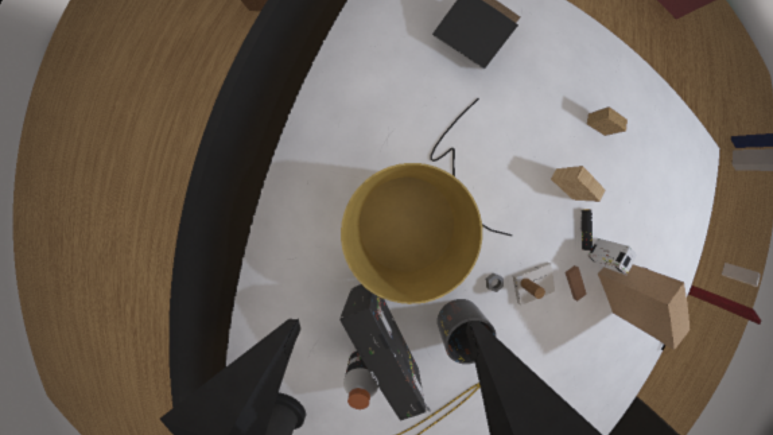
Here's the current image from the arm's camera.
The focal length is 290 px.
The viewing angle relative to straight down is 5°.
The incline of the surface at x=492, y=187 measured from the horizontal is 0°.
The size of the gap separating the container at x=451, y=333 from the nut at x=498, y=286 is 32 mm.
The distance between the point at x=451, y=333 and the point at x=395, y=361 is 148 mm.
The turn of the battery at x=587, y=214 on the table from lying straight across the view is 83°.
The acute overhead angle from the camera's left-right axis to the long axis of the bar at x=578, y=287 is 60°.
